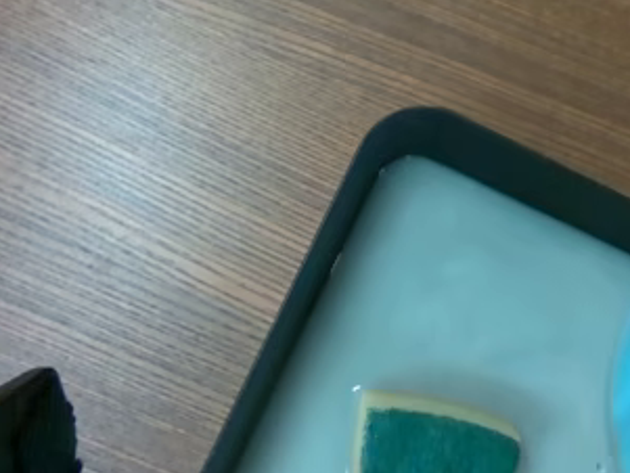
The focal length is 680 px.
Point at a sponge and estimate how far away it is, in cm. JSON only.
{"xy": [438, 448], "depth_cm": 22.4}
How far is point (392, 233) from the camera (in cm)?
26.9
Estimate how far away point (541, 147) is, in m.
0.29
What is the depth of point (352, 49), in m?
0.29
